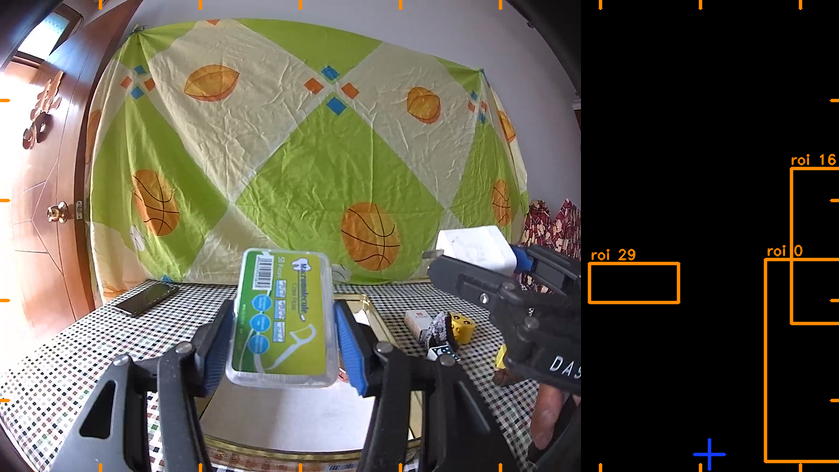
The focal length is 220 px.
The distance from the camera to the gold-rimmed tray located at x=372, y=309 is 308 mm.
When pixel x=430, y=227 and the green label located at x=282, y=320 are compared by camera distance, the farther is pixel x=430, y=227.
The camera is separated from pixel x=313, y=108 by 424 mm.
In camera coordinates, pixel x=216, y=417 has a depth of 154 mm.
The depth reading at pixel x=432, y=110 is 423 mm.
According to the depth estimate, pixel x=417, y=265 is 496 mm from the camera.
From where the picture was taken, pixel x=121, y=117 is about 400 mm away.
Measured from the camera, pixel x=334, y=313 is 108 mm away.
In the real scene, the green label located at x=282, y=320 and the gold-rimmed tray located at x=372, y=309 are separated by 252 mm, point to point.
